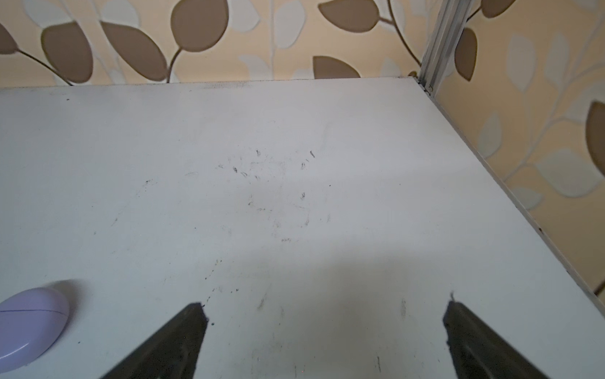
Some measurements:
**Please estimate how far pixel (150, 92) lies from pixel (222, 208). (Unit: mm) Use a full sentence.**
Pixel (150, 92) and pixel (222, 208) are 285 millimeters apart.

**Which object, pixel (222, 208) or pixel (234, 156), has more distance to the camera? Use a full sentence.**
Between pixel (222, 208) and pixel (234, 156), the greater distance from the camera belongs to pixel (234, 156).

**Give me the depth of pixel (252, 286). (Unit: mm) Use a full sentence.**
The camera is separated from pixel (252, 286) by 218 millimeters.

